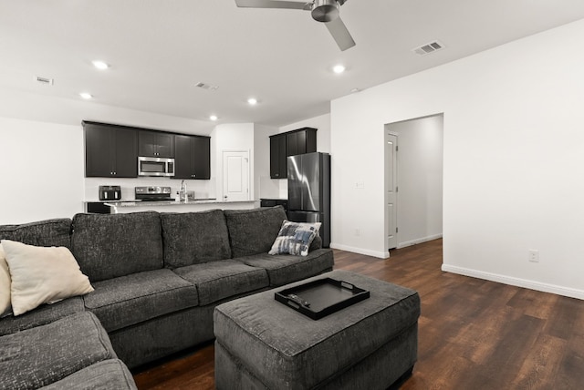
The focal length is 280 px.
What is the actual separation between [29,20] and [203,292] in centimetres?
304

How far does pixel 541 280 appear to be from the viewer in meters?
3.00

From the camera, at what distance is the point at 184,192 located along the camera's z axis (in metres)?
6.69

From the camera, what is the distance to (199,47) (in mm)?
3197

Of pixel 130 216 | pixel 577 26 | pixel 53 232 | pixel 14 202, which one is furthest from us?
pixel 14 202

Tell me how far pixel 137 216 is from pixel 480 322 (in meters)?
2.96

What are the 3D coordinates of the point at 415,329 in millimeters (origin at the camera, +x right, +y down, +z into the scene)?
(750, 817, 1711)

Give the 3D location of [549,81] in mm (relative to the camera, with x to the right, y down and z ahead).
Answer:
(2686, -1184, 2938)

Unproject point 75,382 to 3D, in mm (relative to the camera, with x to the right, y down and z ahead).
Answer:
(-727, 629, 945)

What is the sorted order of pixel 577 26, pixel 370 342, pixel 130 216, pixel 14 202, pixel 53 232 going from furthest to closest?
pixel 14 202, pixel 577 26, pixel 130 216, pixel 53 232, pixel 370 342

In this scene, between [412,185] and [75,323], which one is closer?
[75,323]

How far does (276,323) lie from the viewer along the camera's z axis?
1.29 m

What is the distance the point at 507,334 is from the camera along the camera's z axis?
2117mm

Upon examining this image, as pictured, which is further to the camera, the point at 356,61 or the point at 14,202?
the point at 14,202

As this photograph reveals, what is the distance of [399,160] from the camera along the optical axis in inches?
209

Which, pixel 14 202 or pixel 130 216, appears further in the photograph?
pixel 14 202

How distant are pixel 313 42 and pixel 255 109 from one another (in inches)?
109

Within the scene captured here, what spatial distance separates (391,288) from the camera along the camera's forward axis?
1.74 metres

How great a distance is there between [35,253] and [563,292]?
4474mm

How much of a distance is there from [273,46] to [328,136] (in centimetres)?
302

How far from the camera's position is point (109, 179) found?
19.2ft

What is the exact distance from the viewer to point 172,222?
8.13 ft

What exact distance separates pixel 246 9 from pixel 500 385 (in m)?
3.28
